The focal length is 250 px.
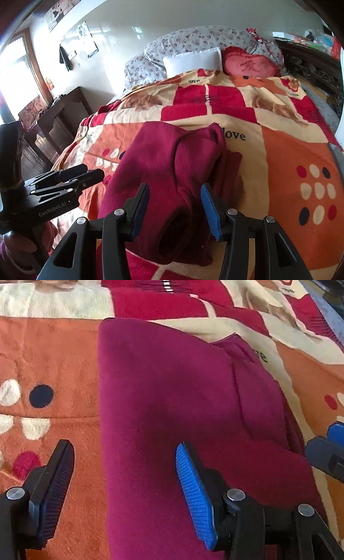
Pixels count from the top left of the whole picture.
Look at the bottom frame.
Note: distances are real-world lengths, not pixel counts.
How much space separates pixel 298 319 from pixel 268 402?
0.48 metres

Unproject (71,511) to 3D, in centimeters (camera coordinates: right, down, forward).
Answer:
(-8.2, 8.2, 19.3)

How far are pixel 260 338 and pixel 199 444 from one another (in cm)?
26.2

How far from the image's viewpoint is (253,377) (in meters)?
0.23

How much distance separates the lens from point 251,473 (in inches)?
7.10

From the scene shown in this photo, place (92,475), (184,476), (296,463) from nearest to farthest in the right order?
1. (184,476)
2. (296,463)
3. (92,475)

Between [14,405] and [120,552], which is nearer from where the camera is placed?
[120,552]

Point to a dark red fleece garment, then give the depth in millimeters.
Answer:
(176, 407), 201 millimeters

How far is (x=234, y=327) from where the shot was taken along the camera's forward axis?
0.33 metres

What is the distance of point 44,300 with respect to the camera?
274 millimetres

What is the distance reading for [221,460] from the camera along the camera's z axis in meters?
0.18

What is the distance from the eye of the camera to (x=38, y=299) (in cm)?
27.2

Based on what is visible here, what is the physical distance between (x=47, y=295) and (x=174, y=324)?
18.1 centimetres

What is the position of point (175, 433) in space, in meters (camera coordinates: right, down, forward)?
(0.003, 0.010, 0.188)

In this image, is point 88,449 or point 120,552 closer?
point 120,552

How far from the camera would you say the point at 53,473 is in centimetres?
8.6

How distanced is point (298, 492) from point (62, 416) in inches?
8.99

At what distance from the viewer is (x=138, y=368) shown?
0.696 ft
